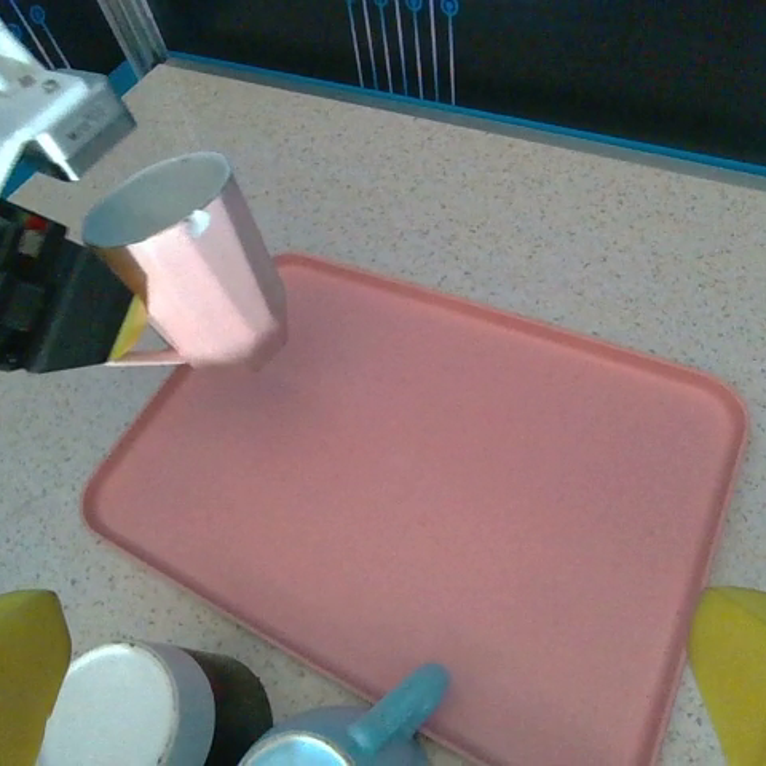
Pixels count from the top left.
Among the blue mug and the tray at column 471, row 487, the end effector's fingertips are closer to the blue mug.
